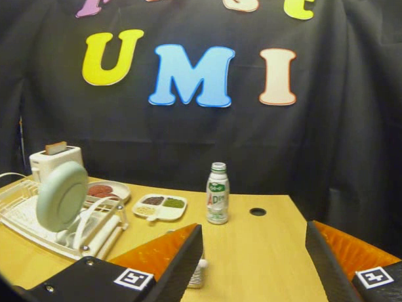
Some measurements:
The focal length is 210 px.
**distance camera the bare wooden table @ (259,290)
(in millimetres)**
315 mm

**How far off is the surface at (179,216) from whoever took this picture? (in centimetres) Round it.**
61 cm

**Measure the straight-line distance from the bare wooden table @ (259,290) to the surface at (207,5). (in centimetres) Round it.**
119 cm

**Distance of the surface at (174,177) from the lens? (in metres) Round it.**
0.96 m

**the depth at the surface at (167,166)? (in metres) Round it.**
0.95 m

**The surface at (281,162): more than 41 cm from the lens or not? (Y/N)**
Y

